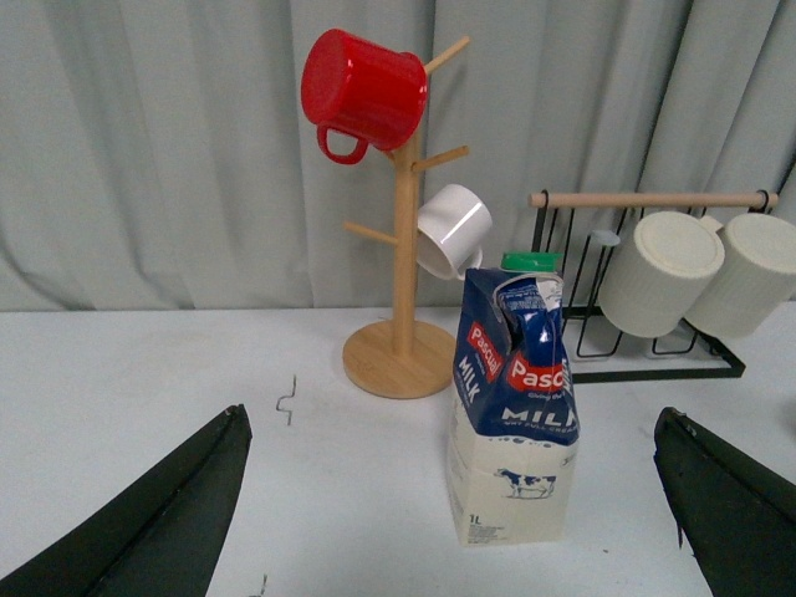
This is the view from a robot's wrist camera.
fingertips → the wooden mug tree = 407 mm
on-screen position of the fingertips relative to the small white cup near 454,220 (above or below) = below
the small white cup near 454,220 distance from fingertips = 371 mm
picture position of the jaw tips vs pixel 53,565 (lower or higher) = higher
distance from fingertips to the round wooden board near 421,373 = 389 mm
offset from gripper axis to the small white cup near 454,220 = 44 mm to the right; 91 mm down
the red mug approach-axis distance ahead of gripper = 285 mm
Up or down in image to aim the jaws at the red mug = up
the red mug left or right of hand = left
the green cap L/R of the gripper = right
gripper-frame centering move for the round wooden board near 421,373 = 14 mm to the right; 232 mm down
